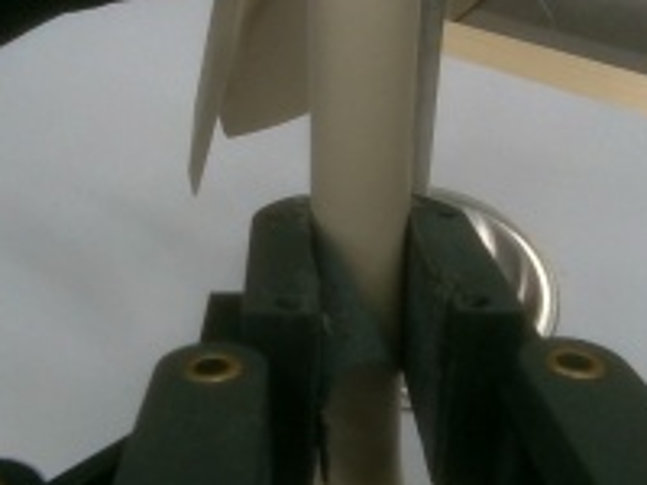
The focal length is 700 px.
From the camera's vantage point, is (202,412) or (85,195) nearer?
(202,412)

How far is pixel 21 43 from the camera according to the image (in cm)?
53.0

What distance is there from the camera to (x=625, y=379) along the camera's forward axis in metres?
0.07

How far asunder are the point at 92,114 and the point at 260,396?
427 millimetres

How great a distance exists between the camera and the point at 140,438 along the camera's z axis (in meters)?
0.06

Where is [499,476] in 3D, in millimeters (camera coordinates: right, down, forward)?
(19, 26, 80)

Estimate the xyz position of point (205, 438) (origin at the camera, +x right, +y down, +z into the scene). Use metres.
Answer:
(-0.011, 0.017, 0.063)

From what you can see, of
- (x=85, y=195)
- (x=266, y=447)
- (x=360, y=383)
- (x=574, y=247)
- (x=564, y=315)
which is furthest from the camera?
(x=85, y=195)

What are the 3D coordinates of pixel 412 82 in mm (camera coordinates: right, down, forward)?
(11, -21, 91)

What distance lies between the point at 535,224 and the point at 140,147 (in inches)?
9.33

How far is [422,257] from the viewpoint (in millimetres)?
91

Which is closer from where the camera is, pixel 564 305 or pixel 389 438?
pixel 389 438

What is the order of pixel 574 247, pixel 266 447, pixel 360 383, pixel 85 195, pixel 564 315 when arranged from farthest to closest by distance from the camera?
pixel 85 195
pixel 574 247
pixel 564 315
pixel 360 383
pixel 266 447

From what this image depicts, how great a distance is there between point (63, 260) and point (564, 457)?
0.34 meters

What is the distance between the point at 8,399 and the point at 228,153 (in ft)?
0.62

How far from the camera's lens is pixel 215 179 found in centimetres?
40.5

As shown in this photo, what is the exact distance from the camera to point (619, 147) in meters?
0.42

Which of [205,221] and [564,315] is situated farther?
[205,221]

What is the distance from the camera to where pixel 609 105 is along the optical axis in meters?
0.45

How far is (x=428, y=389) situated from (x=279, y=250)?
1.01 inches

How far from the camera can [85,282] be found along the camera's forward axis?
0.35m

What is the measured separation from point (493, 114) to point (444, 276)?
0.38 meters

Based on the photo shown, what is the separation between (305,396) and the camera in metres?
0.08
